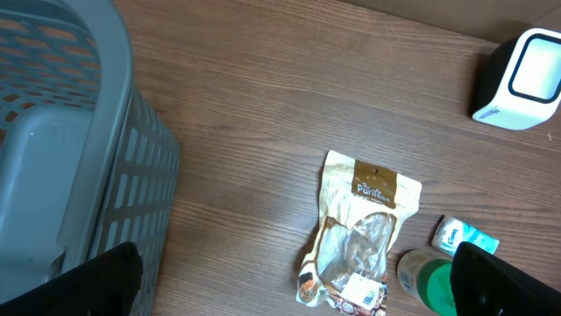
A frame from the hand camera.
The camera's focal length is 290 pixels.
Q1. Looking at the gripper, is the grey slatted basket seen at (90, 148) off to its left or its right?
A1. left

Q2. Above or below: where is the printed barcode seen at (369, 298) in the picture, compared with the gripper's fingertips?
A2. below

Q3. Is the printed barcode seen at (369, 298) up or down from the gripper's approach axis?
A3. down

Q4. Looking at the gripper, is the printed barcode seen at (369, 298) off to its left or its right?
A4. right

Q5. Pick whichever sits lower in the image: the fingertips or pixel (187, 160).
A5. the fingertips

